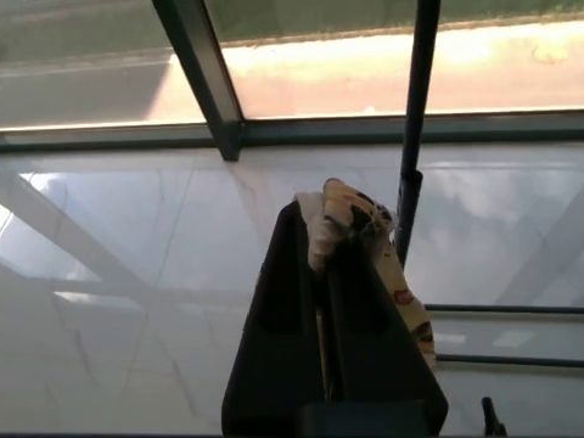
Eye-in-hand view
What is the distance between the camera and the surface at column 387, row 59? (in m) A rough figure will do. 1.30 meters
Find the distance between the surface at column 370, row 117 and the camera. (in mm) 1489 millimeters
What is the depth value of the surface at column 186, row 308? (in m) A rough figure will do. 1.22 meters
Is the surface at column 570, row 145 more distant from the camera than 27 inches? yes
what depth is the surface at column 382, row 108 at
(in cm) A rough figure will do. 146 centimeters
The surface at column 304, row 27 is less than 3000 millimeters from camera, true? yes
